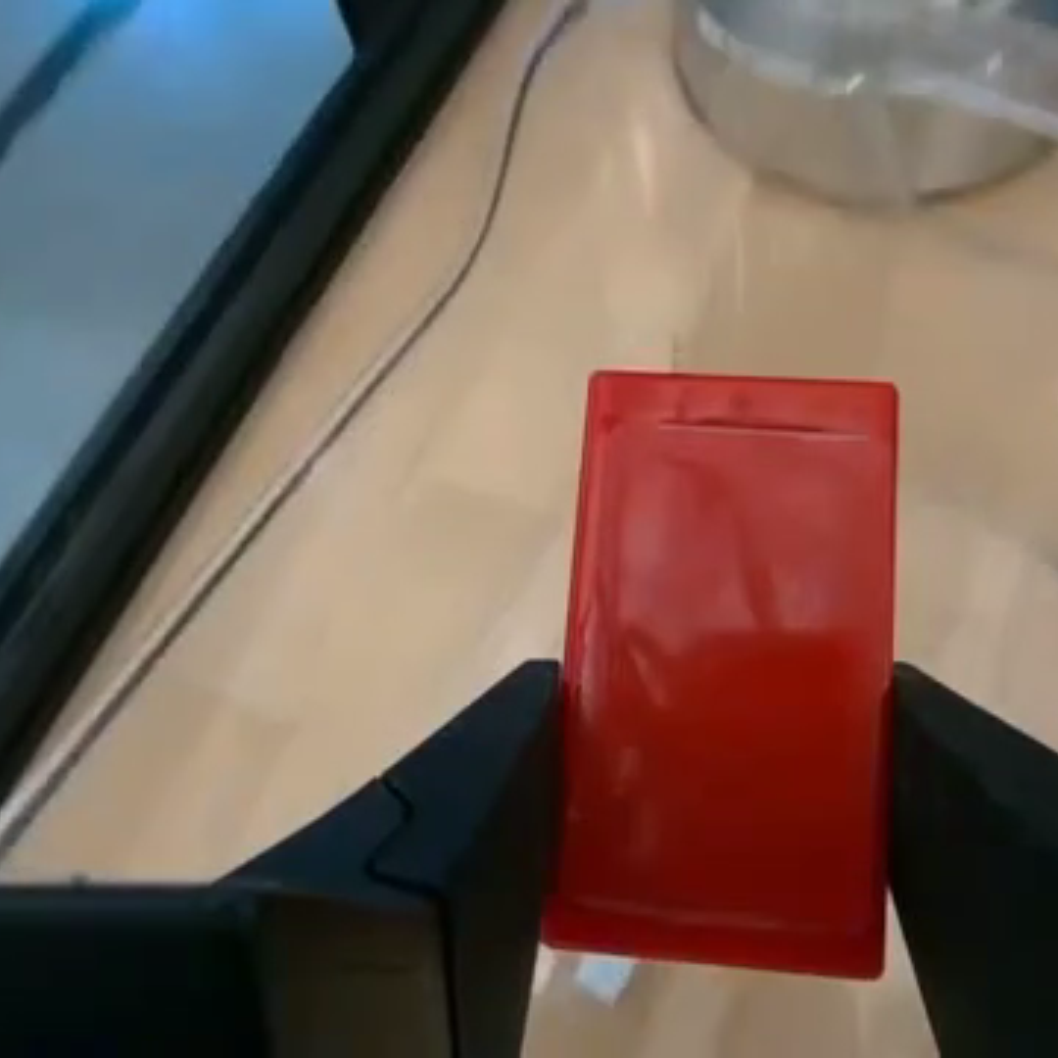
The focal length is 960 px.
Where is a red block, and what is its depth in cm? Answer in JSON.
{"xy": [730, 700], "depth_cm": 9.7}
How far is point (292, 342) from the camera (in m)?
0.25
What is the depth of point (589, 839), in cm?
9.4
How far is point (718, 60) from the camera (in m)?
0.27
